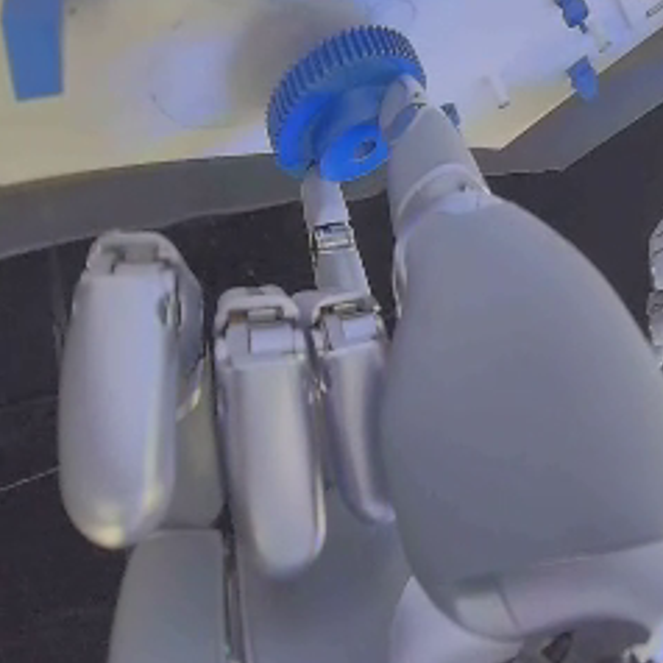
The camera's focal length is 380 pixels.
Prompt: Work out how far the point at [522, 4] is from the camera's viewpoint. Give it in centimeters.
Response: 13.1 cm

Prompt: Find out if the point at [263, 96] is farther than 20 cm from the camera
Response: no

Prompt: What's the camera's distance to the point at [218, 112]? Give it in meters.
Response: 0.146 m

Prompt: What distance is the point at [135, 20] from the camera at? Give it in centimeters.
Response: 8.9 cm

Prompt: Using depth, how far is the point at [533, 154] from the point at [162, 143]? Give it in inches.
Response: 17.1 in

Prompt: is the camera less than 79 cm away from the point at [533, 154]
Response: yes

